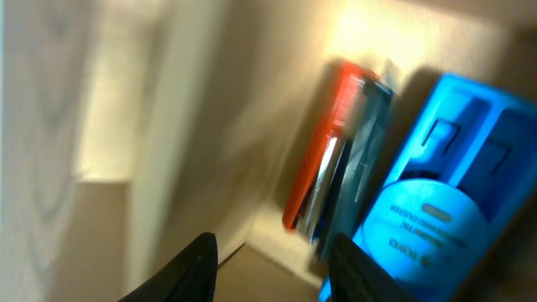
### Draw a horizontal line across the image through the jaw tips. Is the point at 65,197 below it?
No.

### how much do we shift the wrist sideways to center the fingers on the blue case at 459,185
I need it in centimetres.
Something like 9.0 cm to the right.

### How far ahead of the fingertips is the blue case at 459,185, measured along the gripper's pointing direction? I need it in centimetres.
That'd be 3.7 cm.

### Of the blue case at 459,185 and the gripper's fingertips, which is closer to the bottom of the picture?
The gripper's fingertips are nearer the bottom of the picture than the blue case at 459,185.

